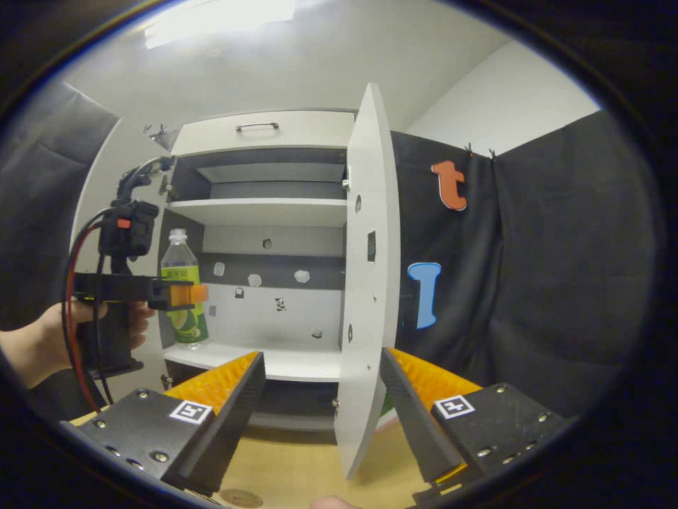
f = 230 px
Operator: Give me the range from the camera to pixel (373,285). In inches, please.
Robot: 10.4 in.
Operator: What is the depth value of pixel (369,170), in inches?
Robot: 11.7 in.
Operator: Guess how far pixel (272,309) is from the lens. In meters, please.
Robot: 0.726 m.
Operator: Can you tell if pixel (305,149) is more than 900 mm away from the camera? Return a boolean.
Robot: False
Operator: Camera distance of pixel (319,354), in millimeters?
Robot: 624 mm.
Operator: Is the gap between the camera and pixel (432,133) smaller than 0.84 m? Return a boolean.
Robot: False
